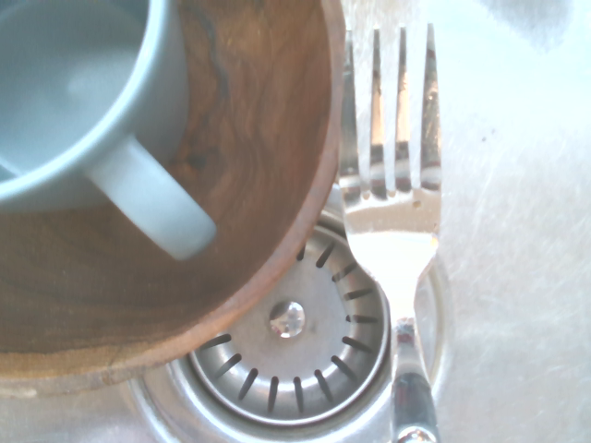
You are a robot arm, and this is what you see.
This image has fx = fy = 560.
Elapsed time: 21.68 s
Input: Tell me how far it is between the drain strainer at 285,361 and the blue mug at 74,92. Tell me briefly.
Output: approx 114 millimetres
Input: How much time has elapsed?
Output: 21.68 s
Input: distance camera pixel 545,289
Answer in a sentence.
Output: The camera is 205 millimetres from pixel 545,289.
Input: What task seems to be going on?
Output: Clearing dishes from a sink
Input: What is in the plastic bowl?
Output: The bowl is wooden; a mug.
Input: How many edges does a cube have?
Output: 12 edges
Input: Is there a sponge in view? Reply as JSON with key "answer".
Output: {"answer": "no"}
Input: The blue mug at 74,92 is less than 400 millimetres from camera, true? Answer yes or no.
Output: yes
